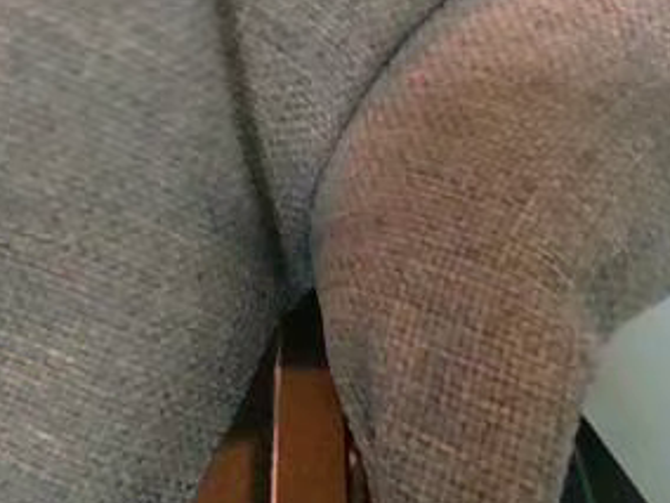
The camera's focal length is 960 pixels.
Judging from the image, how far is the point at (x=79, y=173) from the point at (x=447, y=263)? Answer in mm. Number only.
33

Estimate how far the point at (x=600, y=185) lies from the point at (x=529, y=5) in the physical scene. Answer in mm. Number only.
18

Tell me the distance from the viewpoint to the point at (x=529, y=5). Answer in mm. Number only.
82

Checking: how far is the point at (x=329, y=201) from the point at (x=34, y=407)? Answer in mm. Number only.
32

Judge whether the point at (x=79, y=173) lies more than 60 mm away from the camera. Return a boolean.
true

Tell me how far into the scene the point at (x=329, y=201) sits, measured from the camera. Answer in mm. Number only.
80

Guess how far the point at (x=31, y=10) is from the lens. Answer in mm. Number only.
77

